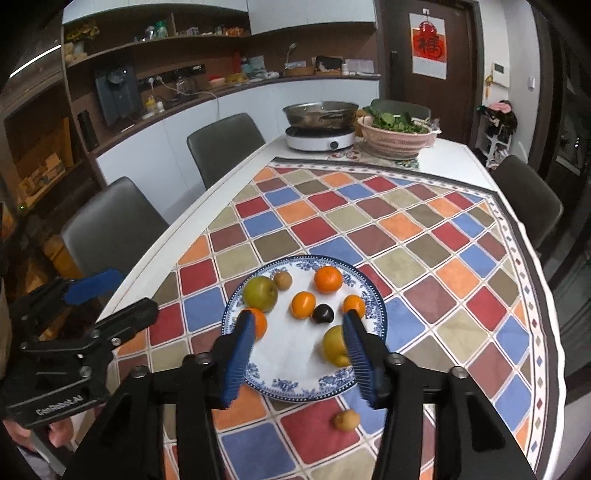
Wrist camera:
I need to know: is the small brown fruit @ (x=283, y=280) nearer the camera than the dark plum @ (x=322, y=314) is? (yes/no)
no

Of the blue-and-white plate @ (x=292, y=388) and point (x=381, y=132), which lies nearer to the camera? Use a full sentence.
Measured from the camera, the closer of the blue-and-white plate @ (x=292, y=388) and point (x=381, y=132) is the blue-and-white plate @ (x=292, y=388).

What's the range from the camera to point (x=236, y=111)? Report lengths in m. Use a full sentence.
Along the camera's viewing axis, point (x=236, y=111) is 1.243 m out.

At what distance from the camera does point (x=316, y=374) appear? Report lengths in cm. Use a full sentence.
Point (x=316, y=374) appears at a camera distance of 23.7 cm.

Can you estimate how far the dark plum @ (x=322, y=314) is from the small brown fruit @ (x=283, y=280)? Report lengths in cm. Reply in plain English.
Straight-line distance, the small brown fruit @ (x=283, y=280) to the dark plum @ (x=322, y=314): 7.8 cm.

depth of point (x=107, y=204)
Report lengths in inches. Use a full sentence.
Measured from the camera, point (x=107, y=204) is 23.0 in away.

